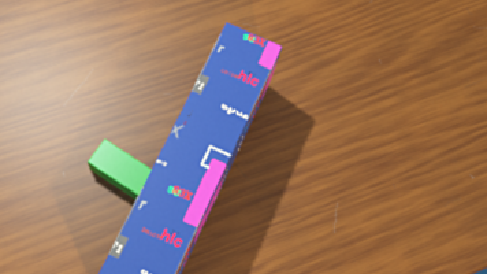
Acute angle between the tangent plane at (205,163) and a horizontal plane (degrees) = 0
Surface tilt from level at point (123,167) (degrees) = 0
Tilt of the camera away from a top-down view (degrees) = 21
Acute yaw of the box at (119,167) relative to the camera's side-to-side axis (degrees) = 32
